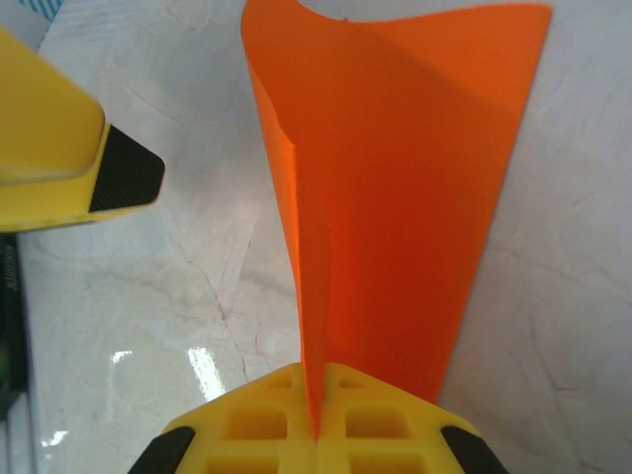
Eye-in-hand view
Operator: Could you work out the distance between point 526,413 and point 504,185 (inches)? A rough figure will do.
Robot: 2 in
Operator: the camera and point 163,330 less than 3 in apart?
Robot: no
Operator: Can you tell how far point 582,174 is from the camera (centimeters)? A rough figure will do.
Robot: 9 cm
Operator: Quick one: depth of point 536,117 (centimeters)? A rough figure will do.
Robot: 10 cm
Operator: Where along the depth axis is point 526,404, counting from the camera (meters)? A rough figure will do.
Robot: 0.09 m
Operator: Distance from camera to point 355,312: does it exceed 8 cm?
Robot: yes
